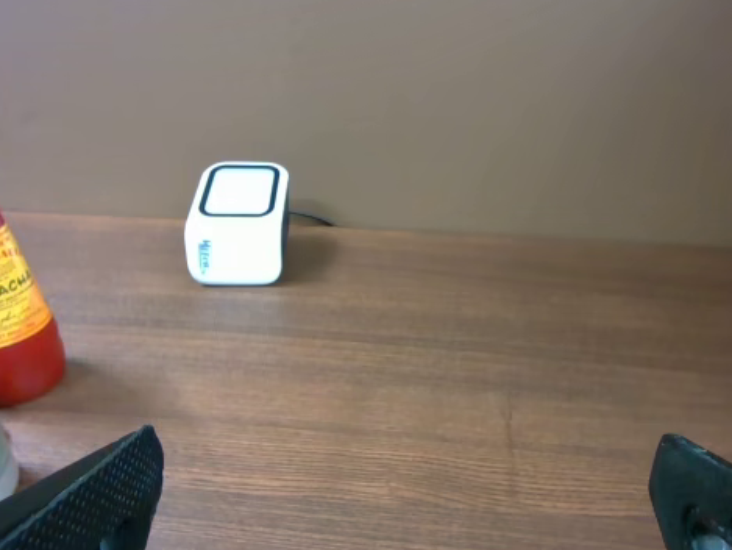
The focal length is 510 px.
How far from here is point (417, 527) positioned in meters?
0.27

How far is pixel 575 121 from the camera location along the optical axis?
54.8cm

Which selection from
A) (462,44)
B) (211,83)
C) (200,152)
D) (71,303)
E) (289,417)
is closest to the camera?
(289,417)

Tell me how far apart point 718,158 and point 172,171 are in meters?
0.65

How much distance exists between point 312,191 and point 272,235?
6.01 inches

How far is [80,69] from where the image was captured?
58.4cm

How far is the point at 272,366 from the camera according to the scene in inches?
15.61

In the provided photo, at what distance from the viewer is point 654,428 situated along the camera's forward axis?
0.33 meters

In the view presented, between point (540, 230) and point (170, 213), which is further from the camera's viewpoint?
point (170, 213)

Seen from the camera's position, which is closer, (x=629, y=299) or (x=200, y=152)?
(x=629, y=299)

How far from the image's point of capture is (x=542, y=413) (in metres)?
0.35

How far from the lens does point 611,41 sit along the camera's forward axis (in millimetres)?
506

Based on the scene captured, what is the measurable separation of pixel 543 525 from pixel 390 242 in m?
0.37

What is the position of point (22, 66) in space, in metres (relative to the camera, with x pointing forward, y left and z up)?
(0.589, 0.380, 0.232)

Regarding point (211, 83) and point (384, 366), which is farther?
point (211, 83)

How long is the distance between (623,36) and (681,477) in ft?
1.81

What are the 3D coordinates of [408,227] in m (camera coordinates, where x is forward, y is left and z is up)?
(0.634, -0.054, 0.060)

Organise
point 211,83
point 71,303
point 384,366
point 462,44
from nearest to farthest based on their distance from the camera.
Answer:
point 384,366 < point 71,303 < point 462,44 < point 211,83

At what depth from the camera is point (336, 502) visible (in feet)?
0.95

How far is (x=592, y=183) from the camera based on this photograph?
1.904 feet

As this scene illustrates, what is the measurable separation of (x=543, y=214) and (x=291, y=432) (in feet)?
1.37

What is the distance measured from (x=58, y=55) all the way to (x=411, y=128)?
396mm

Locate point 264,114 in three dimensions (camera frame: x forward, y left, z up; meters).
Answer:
(0.586, 0.114, 0.182)
